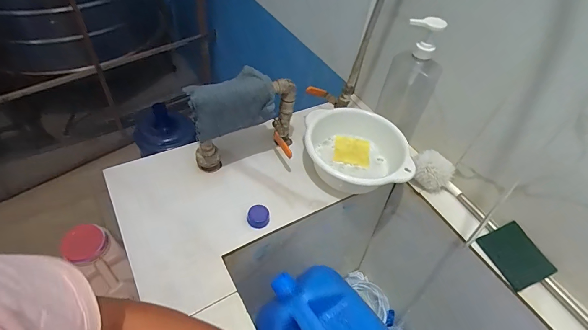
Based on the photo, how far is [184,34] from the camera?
69.47 inches

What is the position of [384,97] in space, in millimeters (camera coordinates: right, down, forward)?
(196, -147, 706)

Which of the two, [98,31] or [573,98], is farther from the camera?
[98,31]

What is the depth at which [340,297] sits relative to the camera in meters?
0.499

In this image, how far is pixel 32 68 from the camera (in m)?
1.515

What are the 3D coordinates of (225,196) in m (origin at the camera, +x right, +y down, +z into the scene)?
(-0.127, 0.058, 0.598)

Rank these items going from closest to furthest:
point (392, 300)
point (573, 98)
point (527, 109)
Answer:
point (573, 98) → point (527, 109) → point (392, 300)

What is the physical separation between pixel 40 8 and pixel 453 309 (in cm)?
178.1

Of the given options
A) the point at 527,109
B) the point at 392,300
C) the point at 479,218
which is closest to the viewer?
the point at 527,109

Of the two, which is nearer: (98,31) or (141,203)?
(141,203)

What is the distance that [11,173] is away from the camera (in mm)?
1577

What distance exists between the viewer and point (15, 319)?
0.223 metres

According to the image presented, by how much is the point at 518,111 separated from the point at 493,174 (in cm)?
12.3

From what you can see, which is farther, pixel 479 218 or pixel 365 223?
pixel 365 223

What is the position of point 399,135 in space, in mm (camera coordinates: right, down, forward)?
(221, -61, 679)

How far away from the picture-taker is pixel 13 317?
0.222 meters

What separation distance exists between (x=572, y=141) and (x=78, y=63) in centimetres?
177.1

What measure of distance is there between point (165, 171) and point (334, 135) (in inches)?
14.02

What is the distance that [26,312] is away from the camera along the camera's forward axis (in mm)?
236

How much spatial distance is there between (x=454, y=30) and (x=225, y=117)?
1.379 feet

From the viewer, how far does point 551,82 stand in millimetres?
490

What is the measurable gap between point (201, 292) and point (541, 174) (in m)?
0.585

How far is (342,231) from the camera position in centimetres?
74.5
